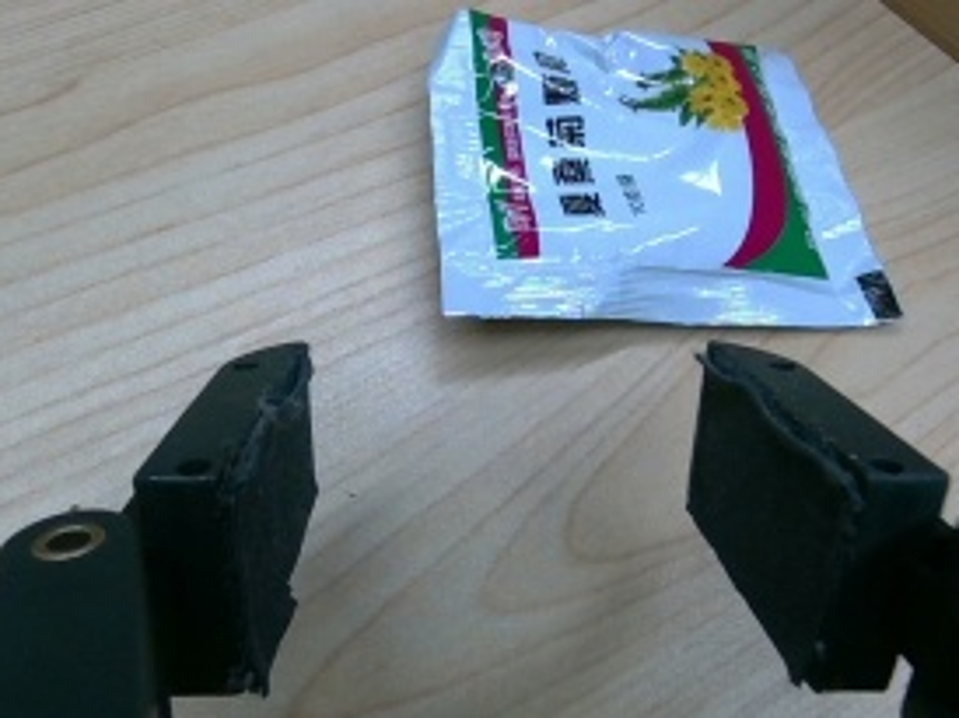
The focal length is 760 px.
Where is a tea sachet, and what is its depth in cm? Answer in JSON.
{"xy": [642, 166], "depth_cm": 13.8}
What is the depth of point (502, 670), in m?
0.107
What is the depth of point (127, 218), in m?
0.137
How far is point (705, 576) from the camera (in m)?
0.115
